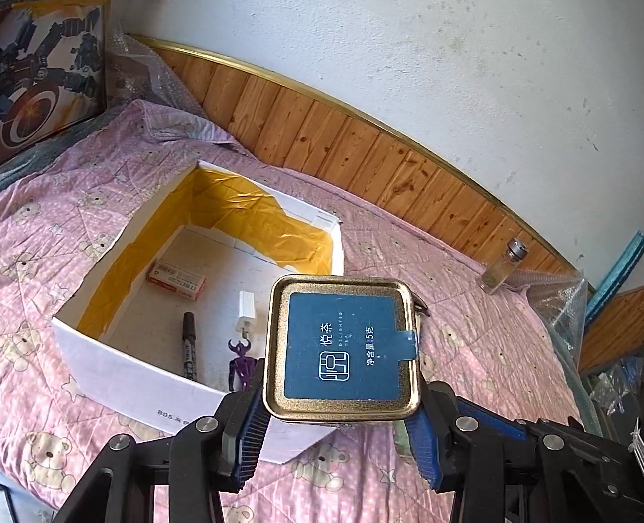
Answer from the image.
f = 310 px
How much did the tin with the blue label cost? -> The photo doesn't show a price, so I can't tell what the tin cost.
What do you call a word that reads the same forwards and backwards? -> It's called a palindrome, like "level".
How much more distant from the viewpoint is the spot at pixel column 288, row 88 than the spot at pixel column 152, row 224? -> Approximately 35.1 cm.
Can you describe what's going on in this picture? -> A black gripper holds a small gold-coloured tin with a blue label above a pink quilted cover with teddy bears, beside an open white box lined with yellow tape that has a few small items in it.
The bed @ column 481, row 346 and the spot at pixel column 548, row 366: which one is nearer to the camera? -> Should be the bed @ column 481, row 346.
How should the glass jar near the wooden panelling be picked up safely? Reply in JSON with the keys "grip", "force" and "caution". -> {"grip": "close around the sides of the glass body, not just the lid", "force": "gentle but firm", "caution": "glass can break, so lift it slowly and avoid knocking it against the wall"}
